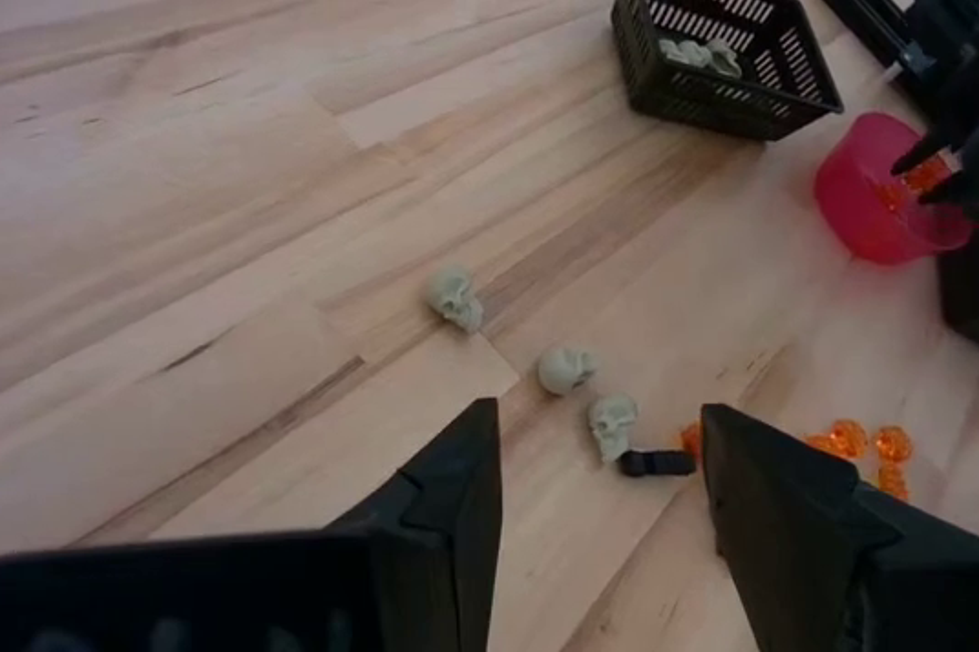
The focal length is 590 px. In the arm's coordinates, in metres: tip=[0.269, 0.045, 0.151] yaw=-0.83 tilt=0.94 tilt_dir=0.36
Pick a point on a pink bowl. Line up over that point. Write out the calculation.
Pink bowl: pixel (853, 161)
Spot straight below the gripper: (422, 549)
Offset right in the picture ~ 0.258 m
Offset up in the picture ~ 0.267 m
Picture right, in the arm's axes = (cos(yaw), sin(yaw)) = (cos(-0.83), sin(-0.83)) = (0.675, -0.738)
Picture up, in the arm's axes = (-sin(yaw), cos(yaw)) = (0.738, 0.675)
Move = offset right * picture right + offset up * picture up = 0.258 * (0.675, -0.738) + 0.267 * (0.738, 0.675) = (0.371, -0.010) m
Target = tip + move = (0.269, 0.045) + (0.371, -0.010) = (0.640, 0.035) m
Distance to move = sqrt(0.371**2 + (-0.010)**2) = 0.371 m
Lined up already (within 0.02 m)? 0.371 >= 0.02, so no
